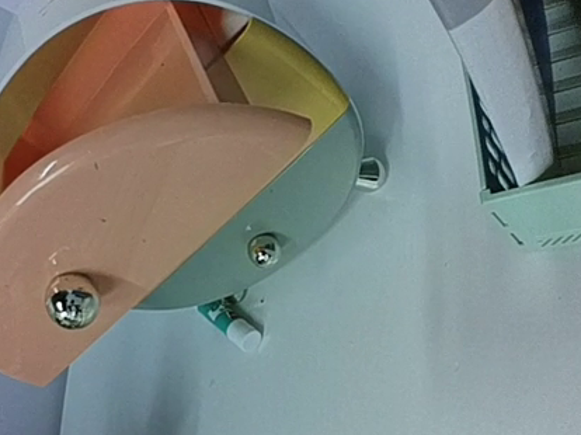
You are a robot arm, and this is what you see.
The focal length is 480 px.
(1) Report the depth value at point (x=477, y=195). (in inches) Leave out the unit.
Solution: 11.9
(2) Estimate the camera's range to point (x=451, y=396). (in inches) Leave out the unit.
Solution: 10.5
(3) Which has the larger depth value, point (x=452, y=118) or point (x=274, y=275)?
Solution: point (x=274, y=275)
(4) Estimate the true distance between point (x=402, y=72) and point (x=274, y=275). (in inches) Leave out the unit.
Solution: 7.7
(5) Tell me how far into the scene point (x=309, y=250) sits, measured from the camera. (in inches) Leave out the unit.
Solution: 14.9
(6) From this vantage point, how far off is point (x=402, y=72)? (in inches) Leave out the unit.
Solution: 14.7
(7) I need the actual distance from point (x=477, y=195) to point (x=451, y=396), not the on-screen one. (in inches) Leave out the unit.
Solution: 5.1
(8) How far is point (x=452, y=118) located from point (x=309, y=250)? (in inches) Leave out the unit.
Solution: 5.8
